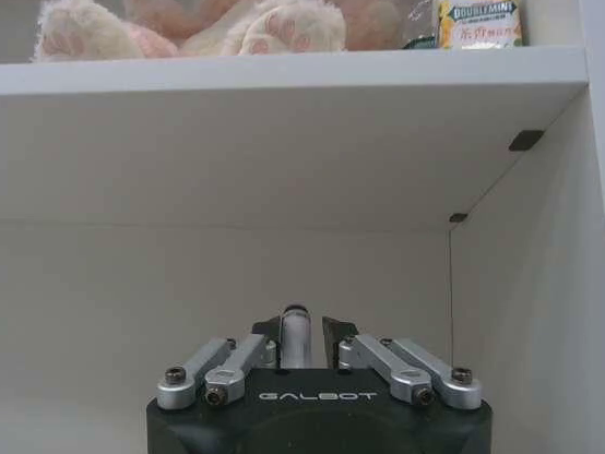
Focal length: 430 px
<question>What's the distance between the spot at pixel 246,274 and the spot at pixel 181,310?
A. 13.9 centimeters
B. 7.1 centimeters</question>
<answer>B</answer>
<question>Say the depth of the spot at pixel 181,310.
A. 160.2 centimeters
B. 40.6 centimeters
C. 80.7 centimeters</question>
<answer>B</answer>
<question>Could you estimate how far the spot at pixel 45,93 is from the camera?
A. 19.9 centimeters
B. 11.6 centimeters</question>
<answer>A</answer>
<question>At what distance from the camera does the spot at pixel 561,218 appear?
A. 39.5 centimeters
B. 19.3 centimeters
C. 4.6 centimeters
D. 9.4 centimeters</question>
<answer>B</answer>
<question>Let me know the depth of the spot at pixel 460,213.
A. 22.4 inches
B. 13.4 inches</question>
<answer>B</answer>
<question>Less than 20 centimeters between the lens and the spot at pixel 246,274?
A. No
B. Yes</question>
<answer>A</answer>
